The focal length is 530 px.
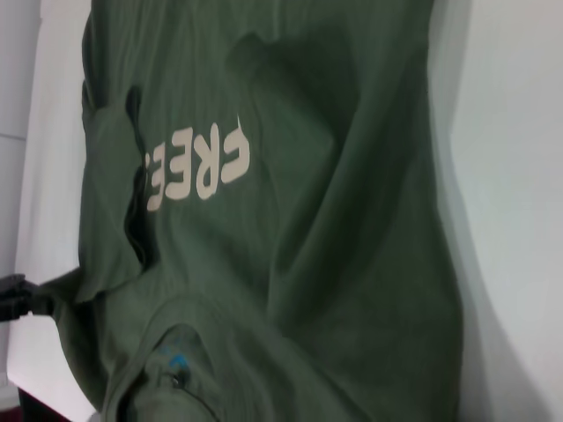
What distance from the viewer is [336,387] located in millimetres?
227

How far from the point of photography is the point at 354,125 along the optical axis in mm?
233

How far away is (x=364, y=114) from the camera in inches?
9.15

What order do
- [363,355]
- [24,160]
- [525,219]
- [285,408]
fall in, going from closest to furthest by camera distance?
[525,219] → [363,355] → [285,408] → [24,160]

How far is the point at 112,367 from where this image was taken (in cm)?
46.0

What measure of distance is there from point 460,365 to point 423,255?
42mm

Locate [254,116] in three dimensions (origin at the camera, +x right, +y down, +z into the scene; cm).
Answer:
(-1.6, -5.4, 30.6)

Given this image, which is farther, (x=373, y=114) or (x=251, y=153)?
(x=251, y=153)

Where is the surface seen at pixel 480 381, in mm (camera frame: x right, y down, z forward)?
(71, 61, 191)

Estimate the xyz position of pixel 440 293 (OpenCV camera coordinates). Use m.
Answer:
(0.060, 0.032, 0.203)

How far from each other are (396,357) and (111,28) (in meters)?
0.496

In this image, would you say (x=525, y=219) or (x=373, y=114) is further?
(x=373, y=114)

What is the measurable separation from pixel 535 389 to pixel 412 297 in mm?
53

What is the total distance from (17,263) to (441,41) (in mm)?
837

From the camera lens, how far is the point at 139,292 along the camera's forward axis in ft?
1.421

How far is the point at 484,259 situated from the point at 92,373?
15.98 inches

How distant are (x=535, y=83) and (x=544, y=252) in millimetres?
59

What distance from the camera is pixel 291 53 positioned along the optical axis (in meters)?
0.296

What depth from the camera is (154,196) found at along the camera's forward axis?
0.430 meters

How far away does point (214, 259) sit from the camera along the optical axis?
33.9cm

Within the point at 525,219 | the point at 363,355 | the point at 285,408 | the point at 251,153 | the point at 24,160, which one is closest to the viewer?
the point at 525,219

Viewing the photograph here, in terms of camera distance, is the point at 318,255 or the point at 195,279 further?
the point at 195,279

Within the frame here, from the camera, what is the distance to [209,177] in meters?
0.362
